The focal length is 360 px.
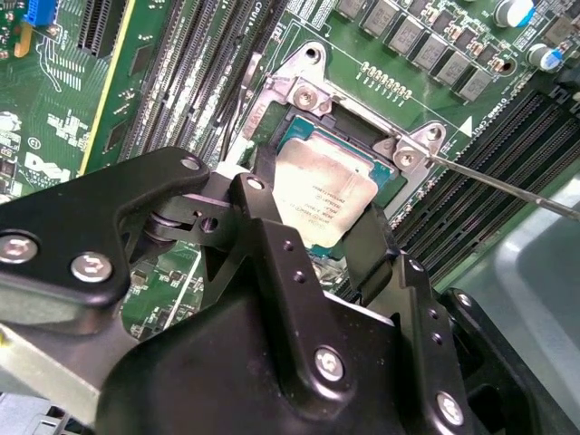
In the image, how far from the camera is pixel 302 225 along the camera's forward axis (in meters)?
0.157

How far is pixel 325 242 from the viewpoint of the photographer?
162 mm

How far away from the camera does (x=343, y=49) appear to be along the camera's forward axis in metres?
0.127

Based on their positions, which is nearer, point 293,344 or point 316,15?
point 293,344

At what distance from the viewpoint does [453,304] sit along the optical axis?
0.376 feet

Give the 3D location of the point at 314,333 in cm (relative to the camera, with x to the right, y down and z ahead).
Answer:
(0.5, 2.3, 6.8)

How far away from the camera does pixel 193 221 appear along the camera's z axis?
0.107 m

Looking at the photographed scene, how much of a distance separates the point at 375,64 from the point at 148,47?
78 mm

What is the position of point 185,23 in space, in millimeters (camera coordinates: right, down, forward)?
(-35, -66, 122)

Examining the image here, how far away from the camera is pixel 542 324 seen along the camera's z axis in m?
0.138

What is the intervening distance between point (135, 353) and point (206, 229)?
0.179ft

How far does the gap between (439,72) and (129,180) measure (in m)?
0.107

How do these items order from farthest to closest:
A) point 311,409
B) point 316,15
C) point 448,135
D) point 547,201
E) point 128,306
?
point 128,306
point 448,135
point 316,15
point 547,201
point 311,409

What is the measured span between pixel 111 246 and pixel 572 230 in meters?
0.170

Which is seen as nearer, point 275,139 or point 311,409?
point 311,409

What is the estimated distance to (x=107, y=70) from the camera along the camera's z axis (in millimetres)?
133

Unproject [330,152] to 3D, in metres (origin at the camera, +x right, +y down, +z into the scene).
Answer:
(0.016, -0.024, 0.138)

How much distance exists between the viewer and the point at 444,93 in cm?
13.4

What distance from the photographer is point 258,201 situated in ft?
0.346

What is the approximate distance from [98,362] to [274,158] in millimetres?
95

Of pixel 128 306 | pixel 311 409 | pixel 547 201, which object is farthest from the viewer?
pixel 128 306

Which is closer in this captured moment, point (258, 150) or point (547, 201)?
point (547, 201)

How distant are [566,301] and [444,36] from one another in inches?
4.26
